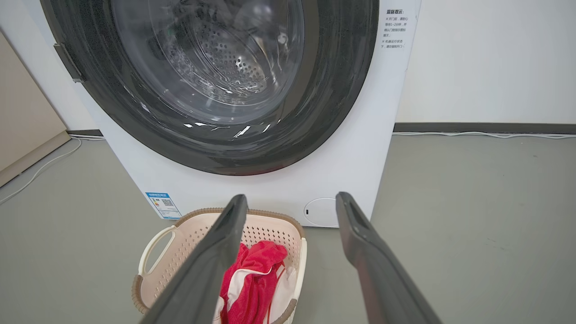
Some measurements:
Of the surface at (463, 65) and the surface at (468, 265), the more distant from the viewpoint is the surface at (463, 65).
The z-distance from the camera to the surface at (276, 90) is 36.7 cm.
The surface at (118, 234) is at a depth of 64.0 cm.
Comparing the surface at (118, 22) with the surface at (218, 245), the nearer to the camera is the surface at (218, 245).
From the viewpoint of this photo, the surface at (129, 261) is 56.4 cm away.
